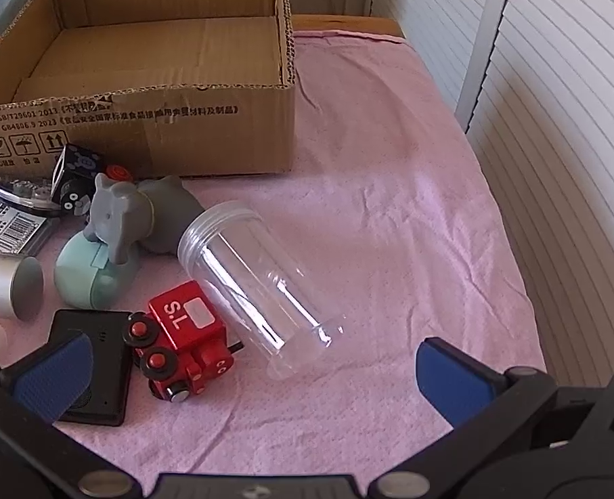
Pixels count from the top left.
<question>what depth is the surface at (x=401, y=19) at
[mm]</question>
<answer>1138 mm.</answer>
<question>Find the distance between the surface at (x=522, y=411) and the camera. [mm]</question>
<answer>76 mm.</answer>
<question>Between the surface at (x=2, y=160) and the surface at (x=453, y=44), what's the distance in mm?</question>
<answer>810 mm.</answer>
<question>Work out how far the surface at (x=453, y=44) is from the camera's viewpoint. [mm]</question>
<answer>865 mm.</answer>
